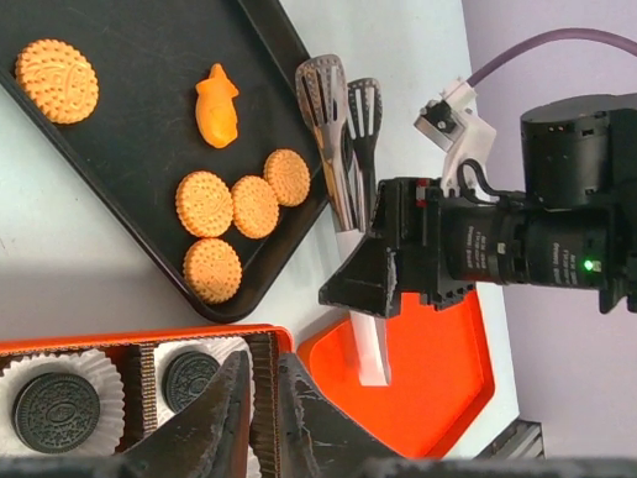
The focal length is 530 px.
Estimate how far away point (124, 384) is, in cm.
31.5
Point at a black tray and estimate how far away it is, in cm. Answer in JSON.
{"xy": [151, 42], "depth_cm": 37.0}
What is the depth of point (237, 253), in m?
0.414
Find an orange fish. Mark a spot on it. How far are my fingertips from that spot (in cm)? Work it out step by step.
Where the fingertips would meet: pixel (262, 361), depth ≈ 14.9 cm
Orange fish: pixel (216, 89), depth ≈ 39.2 cm
Forward = object depth − fingertip depth = 39.2 − 14.9 = 24.3 cm
Right of the fingertips ≈ -3.7 cm
Down from the fingertips ≈ -17.2 cm
Straight-line distance = √(forward² + right² + down²) = √(24.3² + (-3.7)² + (-17.2)²) = 30.0 cm
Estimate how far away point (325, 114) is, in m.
0.432
